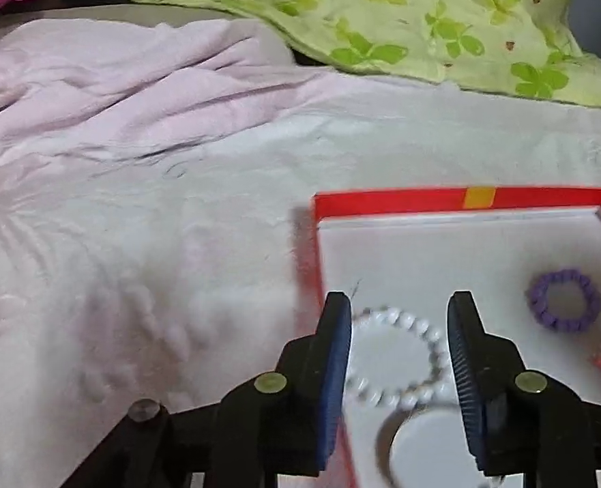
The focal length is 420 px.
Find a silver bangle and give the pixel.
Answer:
(441, 469)

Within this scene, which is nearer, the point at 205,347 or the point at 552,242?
the point at 205,347

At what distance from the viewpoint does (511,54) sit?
553 mm

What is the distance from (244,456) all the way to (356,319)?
0.588 ft

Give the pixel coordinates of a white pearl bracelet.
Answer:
(396, 360)

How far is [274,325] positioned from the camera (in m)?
0.24

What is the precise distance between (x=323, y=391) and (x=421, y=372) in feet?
0.50

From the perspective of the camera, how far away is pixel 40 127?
0.37 metres

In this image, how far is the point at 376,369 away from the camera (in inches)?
8.50

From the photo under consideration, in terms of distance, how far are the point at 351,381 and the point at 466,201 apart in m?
0.16

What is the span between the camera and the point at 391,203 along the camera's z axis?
289 mm

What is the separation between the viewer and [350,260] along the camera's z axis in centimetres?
27.0

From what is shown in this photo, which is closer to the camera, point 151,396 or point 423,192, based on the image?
point 151,396

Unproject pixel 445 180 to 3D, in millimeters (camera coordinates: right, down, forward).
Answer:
(127, -55, 348)

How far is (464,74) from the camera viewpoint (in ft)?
1.64

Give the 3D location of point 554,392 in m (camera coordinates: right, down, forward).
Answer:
(0.046, 0.030, 0.066)

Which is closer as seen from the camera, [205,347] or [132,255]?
[205,347]

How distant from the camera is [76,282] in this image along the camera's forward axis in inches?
10.18

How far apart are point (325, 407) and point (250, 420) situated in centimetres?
1.5

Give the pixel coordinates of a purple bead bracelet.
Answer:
(563, 300)
